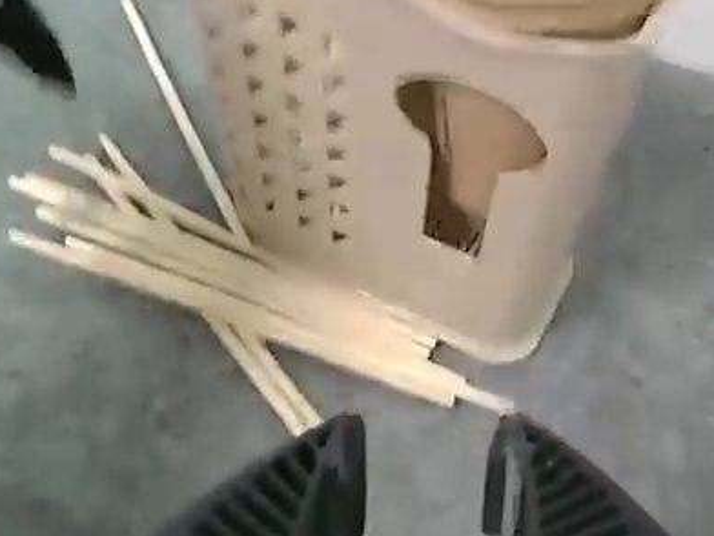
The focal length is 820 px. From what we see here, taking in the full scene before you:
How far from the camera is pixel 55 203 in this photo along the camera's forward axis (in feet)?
1.201

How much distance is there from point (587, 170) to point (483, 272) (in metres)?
0.065

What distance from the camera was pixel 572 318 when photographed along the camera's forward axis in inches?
13.43

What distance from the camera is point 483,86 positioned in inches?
8.86

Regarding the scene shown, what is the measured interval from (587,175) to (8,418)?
224 mm

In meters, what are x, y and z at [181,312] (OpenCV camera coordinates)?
(-0.071, 0.018, 0.340)

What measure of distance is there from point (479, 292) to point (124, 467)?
143mm

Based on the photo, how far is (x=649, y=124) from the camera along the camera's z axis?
41.5cm

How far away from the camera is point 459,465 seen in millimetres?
302

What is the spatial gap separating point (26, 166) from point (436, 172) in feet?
0.678

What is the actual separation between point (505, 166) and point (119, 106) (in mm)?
228

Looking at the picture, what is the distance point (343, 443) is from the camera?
12.1 centimetres

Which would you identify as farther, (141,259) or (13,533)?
(141,259)

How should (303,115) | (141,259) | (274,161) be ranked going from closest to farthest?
(303,115)
(274,161)
(141,259)

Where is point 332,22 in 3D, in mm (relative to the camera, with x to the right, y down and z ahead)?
(-7, -70, 236)

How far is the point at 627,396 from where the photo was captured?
32.0cm

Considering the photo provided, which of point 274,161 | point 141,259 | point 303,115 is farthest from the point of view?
point 141,259

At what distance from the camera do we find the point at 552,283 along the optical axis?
310 millimetres

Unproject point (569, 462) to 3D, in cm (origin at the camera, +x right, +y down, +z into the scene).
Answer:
(3.0, 2.7, 11.3)

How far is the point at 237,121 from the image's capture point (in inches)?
11.95

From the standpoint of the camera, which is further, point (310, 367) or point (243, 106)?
point (310, 367)

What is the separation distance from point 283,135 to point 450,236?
0.228 feet
